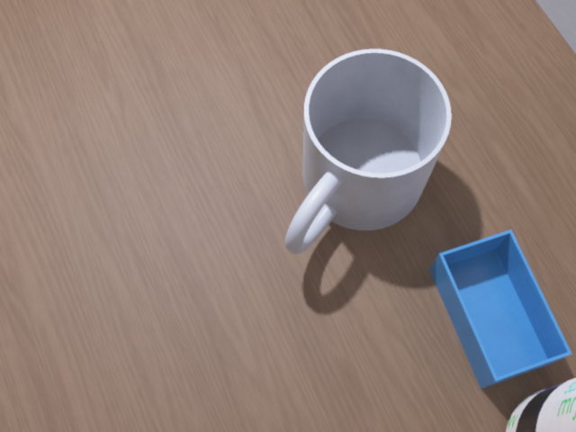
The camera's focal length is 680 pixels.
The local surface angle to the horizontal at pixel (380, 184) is 90 deg.
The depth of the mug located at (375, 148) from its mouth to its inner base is 0.072 m.
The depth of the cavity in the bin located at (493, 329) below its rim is 0.029 m.
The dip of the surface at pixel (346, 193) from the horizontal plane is 90 deg.
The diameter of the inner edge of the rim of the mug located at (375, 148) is 0.073 m.
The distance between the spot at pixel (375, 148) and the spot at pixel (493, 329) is 0.131 m.
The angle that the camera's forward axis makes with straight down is 21 deg.
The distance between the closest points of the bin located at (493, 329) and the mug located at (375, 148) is 0.035 m.
